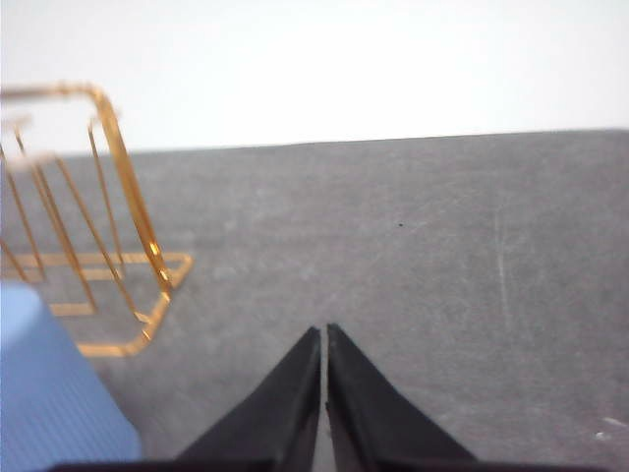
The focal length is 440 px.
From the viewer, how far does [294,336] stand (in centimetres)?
32.9

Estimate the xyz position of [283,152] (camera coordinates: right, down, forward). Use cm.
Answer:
(-6.2, -12.9, 69.9)

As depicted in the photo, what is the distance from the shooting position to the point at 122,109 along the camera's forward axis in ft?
2.446

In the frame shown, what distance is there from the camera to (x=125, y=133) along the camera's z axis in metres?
0.764

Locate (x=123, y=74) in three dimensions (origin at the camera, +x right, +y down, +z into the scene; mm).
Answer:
(-322, -258, 720)

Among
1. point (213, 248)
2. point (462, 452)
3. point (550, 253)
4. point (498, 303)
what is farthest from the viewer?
point (213, 248)

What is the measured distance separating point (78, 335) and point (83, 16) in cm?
56.3

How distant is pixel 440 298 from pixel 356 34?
0.461 meters

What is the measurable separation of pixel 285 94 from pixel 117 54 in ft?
0.896

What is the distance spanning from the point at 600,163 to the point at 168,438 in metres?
0.571

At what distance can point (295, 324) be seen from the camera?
0.341 m

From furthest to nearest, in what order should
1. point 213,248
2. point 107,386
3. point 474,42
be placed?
point 474,42
point 213,248
point 107,386

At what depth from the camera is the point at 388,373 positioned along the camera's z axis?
291mm

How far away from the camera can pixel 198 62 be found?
2.291 feet

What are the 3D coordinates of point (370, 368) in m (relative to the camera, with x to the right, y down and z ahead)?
(0.010, 0.029, 0.097)

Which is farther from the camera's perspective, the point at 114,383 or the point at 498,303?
the point at 498,303

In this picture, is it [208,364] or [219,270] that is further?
[219,270]

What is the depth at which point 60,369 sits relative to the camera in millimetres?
209

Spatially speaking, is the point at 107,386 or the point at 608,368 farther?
the point at 107,386

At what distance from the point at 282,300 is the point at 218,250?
115mm

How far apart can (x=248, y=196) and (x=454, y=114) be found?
35.3cm

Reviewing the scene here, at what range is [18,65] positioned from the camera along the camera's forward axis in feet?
2.396

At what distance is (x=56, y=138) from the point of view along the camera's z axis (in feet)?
2.566
